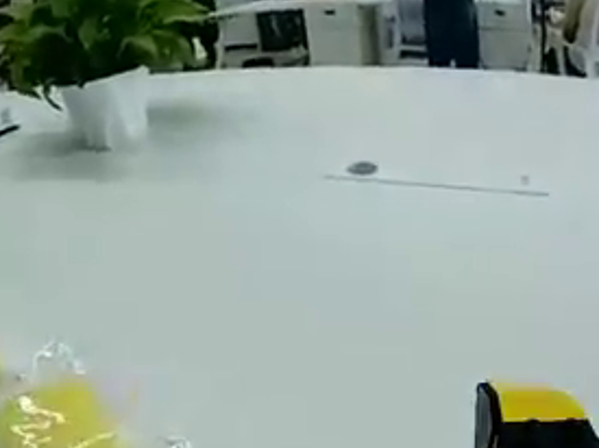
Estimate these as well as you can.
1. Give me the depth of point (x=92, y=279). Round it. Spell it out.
forty-two centimetres
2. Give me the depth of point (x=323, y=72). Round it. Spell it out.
one hundred four centimetres
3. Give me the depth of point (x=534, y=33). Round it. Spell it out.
two hundred sixty-eight centimetres
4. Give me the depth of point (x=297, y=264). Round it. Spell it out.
forty-two centimetres
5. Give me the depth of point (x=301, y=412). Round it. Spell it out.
twenty-eight centimetres
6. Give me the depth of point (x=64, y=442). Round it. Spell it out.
twenty-two centimetres
